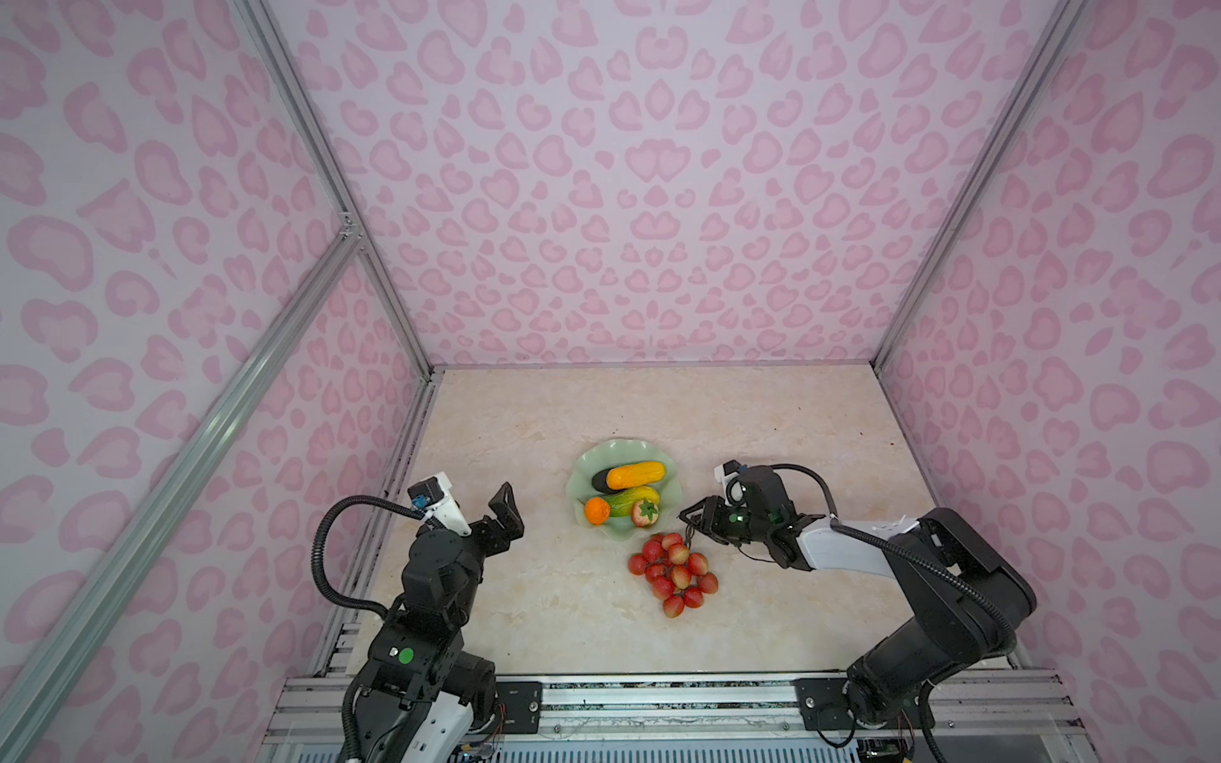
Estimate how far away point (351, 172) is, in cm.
88.9
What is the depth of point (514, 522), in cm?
66.3
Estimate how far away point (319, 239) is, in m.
0.872
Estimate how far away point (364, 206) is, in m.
0.939
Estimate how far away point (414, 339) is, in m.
1.184
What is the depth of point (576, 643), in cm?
81.3
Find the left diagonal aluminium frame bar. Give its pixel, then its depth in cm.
(347, 241), 90.4 cm
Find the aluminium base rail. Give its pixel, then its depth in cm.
(998, 715), 74.2 cm
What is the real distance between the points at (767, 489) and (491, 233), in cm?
74.2
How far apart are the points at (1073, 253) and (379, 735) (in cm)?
112.5
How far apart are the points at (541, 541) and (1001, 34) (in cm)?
115.0
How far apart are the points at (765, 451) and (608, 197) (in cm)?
63.4
